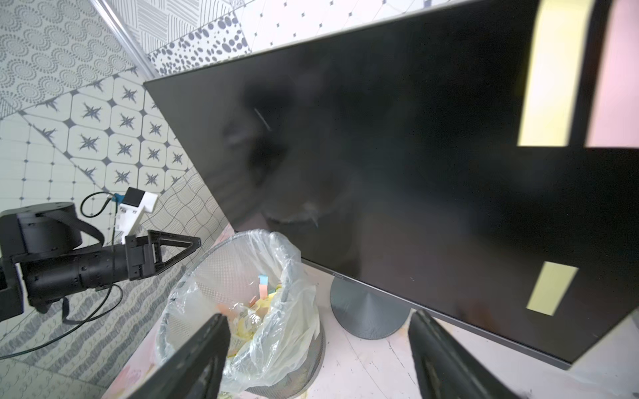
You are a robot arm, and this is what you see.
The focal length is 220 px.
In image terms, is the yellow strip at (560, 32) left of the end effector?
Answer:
nope
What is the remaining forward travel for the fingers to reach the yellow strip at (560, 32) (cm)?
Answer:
7.8
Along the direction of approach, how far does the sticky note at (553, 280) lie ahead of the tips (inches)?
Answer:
3.6
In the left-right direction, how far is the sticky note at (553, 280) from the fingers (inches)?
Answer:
right: 8.6
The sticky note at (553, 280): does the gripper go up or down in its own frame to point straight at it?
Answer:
down
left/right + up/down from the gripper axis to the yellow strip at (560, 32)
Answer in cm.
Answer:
right: 12.6, up: 10.7
